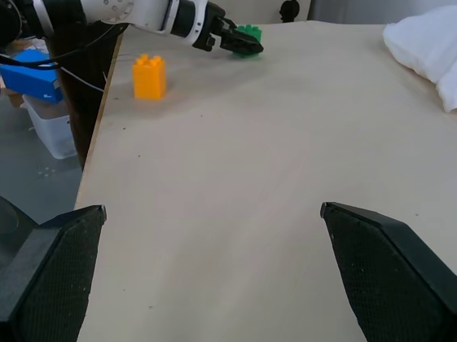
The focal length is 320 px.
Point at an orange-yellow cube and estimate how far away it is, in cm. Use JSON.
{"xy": [150, 82], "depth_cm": 36.4}
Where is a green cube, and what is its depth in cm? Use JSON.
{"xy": [252, 30], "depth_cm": 49.4}
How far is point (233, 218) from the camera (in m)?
0.224
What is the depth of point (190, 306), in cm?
17.1
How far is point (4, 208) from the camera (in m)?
0.422
